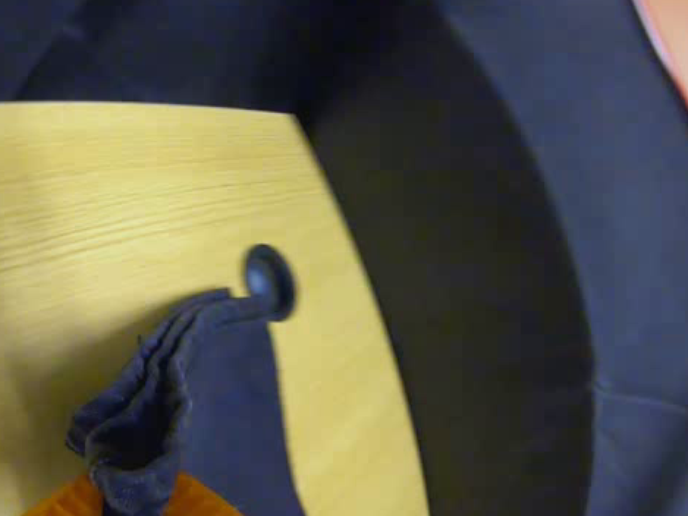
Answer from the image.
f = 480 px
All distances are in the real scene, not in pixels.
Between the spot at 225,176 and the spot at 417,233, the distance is 15.9 cm.
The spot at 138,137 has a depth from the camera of 26.6 cm.
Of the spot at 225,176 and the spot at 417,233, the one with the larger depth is the spot at 417,233.
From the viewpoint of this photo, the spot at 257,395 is 26.8 cm away.
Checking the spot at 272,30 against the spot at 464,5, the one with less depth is the spot at 464,5.
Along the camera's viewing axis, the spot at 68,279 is 19.1 cm out.
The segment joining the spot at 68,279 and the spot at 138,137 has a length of 12.5 cm.
